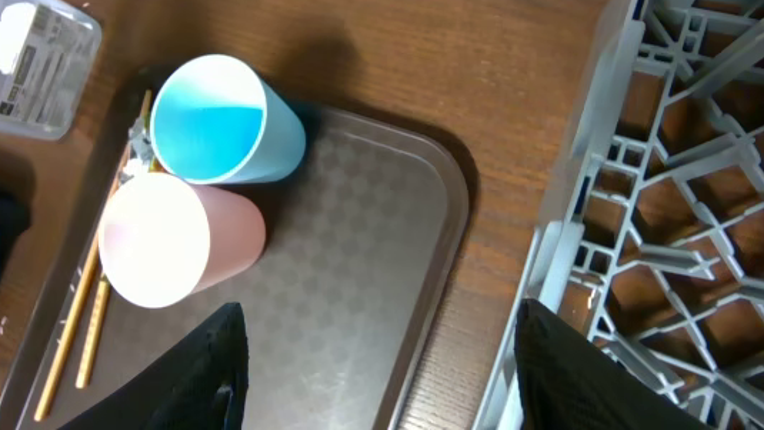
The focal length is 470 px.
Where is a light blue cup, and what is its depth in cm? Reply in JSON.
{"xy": [226, 132], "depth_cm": 32.2}
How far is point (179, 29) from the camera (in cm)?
38.8
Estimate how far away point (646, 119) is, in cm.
28.6
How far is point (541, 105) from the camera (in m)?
0.309
